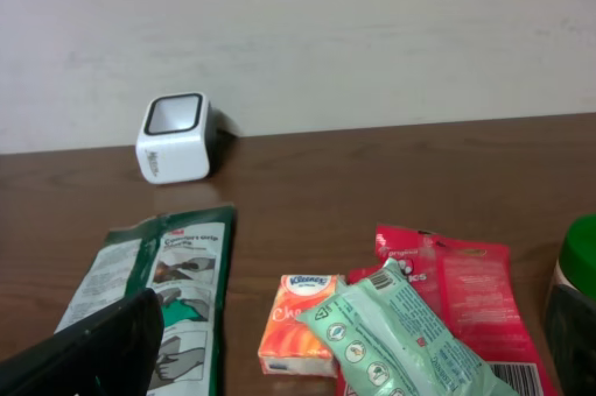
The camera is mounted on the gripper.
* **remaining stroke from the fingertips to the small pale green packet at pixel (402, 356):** 8 centimeters
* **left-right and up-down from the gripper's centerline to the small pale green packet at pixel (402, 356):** Right: 3 centimeters; down: 10 centimeters
